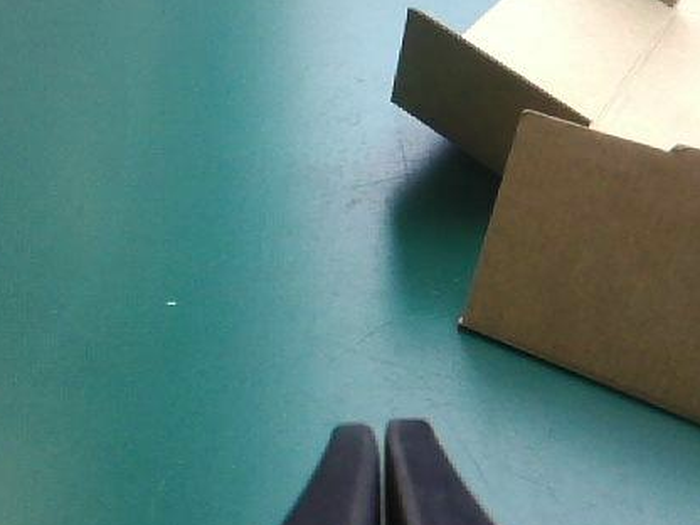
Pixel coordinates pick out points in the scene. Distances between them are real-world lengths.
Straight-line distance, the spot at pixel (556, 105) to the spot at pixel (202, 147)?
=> ~209 mm
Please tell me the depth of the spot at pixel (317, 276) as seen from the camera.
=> ~397 mm
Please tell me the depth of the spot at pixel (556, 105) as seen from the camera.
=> ~367 mm
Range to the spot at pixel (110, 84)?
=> ~533 mm
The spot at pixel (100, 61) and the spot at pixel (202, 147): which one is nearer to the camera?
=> the spot at pixel (202, 147)
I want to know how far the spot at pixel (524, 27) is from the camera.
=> ~428 mm
